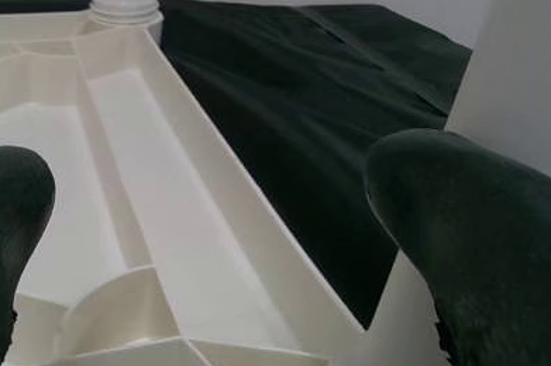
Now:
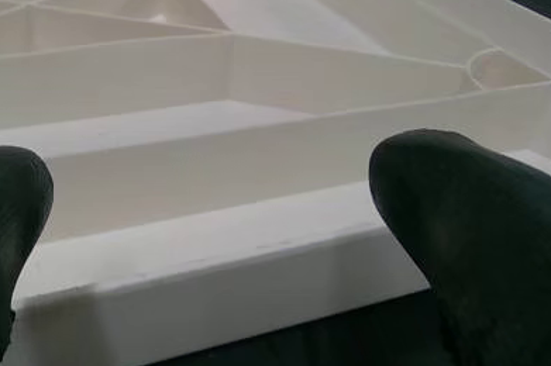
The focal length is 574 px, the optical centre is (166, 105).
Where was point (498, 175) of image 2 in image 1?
on the gripper
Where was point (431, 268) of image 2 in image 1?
on the gripper
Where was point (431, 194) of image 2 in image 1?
on the gripper
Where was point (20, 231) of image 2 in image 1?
on the gripper
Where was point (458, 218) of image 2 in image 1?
on the gripper
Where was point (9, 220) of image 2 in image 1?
on the gripper
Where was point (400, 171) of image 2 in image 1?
on the gripper
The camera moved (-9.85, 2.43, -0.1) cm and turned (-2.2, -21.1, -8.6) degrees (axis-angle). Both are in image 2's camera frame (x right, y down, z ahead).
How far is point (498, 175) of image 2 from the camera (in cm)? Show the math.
Match in image 1: it moves with the camera, so can't triangulate
Estimated depth ~ 7.5 cm
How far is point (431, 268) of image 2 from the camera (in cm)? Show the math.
Match in image 1: it moves with the camera, so can't triangulate
Estimated depth ~ 8.5 cm
